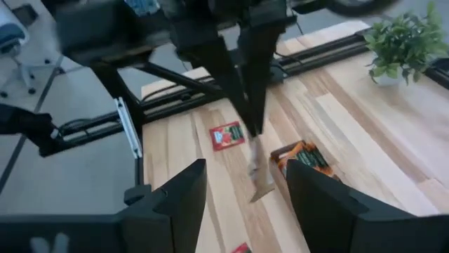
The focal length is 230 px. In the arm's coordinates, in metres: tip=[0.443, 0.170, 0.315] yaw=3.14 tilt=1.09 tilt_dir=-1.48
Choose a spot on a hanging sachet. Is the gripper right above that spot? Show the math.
Hanging sachet: at (259, 172)
Going straight down, the gripper lands: below the picture
Gap right in the picture ≈ 0.006 m
Gap up in the picture ≈ 0.023 m
Picture right, in the arm's axes = (cos(yaw), sin(yaw)) = (cos(3.14), sin(3.14)) = (-1.000, 0.002)
Picture up, in the arm's axes = (-sin(yaw), cos(yaw)) = (-0.002, -1.000)
Move = gap right · picture right + gap up · picture up = 0.006 · (-1.000, 0.002) + 0.023 · (-0.002, -1.000) = (-0.006, -0.023) m
Target = tip + move = (0.443, 0.170) + (-0.006, -0.023) = (0.437, 0.147) m
Length of the move = √((-0.006)² + (-0.023)²) = 0.024 m
Lined up (within 0.02 m)? 0.024 ≥ 0.02, so no
